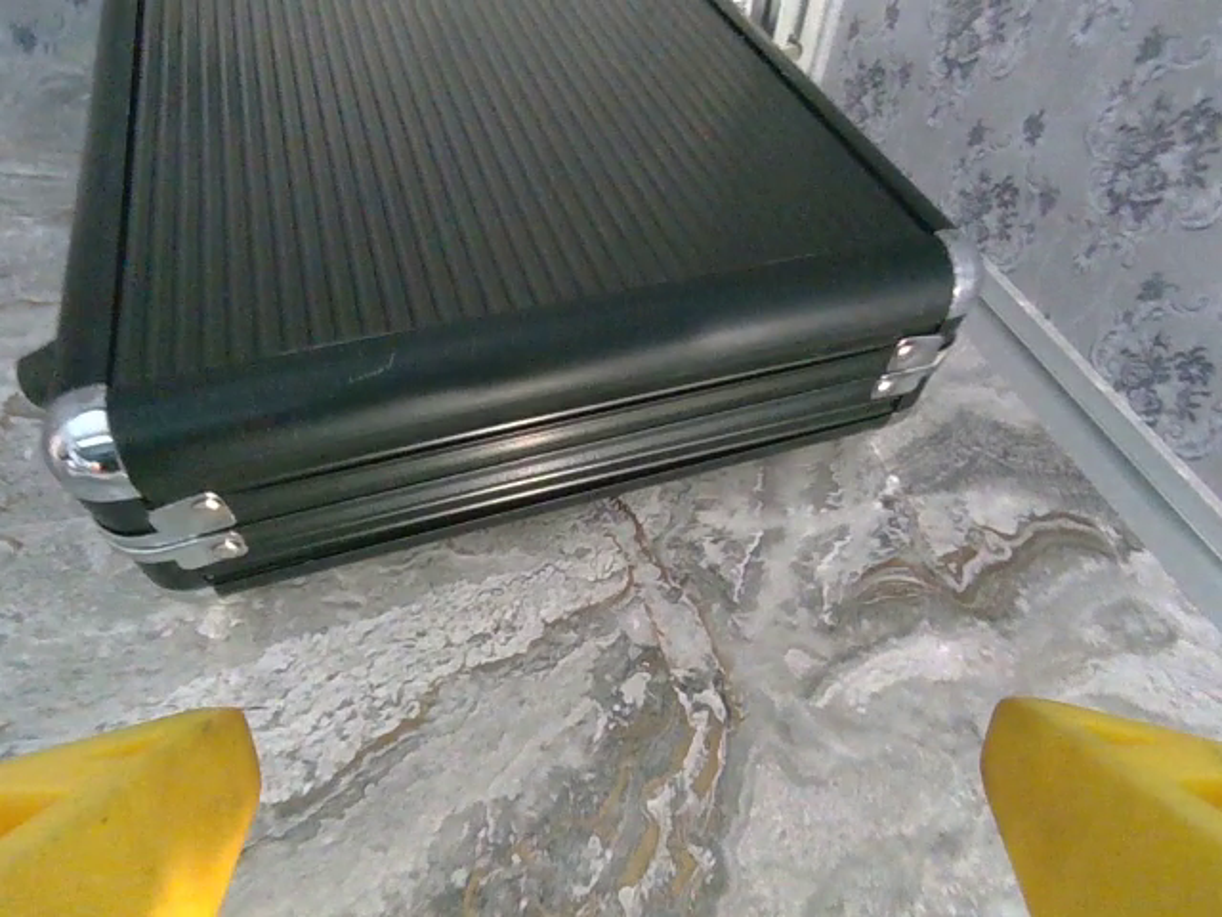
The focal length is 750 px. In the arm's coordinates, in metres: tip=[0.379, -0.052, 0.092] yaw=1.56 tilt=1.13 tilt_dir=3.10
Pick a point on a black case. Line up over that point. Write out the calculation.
Black case: at (426, 268)
Going straight down, the gripper lands at: (605, 868)
Error right in the image: about -0.039 m
Error up in the image: about 0.102 m
Image right, in the arm's axes = (cos(yaw), sin(yaw)) = (cos(1.56), sin(1.56)) = (0.011, 1.000)
Image up, in the arm's axes = (-sin(yaw), cos(yaw)) = (-1.000, 0.011)
Move = error right * image right + error up * image up = -0.039 * (0.011, 1.000) + 0.102 * (-1.000, 0.011) = (-0.102, -0.038) m
New position = tip + move = (0.379, -0.052) + (-0.102, -0.038) = (0.277, -0.090) m
Length of the move = sqrt((-0.102)^2 + (-0.038)^2) = 0.109 m
Lined up to begin with (within 0.02 m)? 0.109 >= 0.02, so no
